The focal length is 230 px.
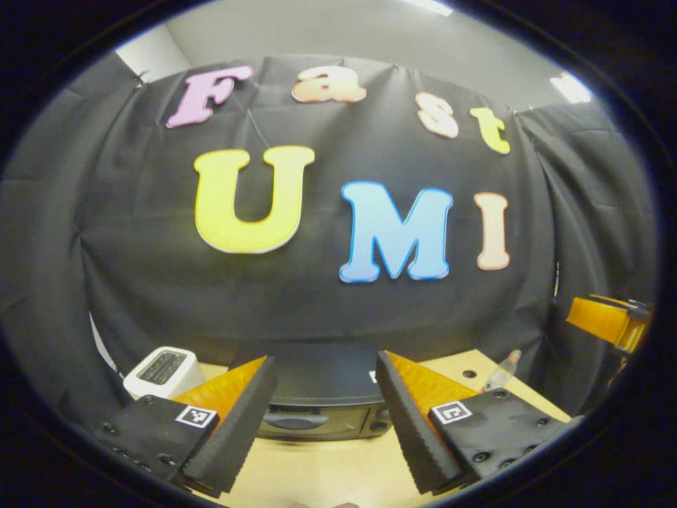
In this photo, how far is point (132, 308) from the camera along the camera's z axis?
0.511m

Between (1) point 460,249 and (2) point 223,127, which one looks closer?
(2) point 223,127

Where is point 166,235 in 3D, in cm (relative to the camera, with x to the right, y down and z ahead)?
(-50.8, -6.6, 52.4)

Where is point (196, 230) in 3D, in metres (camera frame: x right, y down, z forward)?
(-0.400, -0.078, 0.544)

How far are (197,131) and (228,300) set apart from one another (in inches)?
24.84

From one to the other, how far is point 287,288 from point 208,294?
0.784ft

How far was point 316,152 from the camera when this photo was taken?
1.926ft

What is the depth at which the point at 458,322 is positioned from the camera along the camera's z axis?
71.7cm

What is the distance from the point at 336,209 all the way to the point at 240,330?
495 millimetres

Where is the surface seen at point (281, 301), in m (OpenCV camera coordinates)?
(-0.161, 0.153, 0.609)

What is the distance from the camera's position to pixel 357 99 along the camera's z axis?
23.28 inches

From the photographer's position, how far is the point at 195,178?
0.535 meters

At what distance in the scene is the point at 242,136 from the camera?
55.4 centimetres

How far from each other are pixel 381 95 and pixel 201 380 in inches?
45.02

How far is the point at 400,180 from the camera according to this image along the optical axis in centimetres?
63.8

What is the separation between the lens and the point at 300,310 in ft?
2.038

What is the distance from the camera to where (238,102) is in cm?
54.1

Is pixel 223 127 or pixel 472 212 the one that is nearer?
pixel 223 127

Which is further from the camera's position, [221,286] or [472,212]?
[472,212]

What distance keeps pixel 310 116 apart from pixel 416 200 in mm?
443

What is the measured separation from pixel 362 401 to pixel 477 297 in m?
0.643
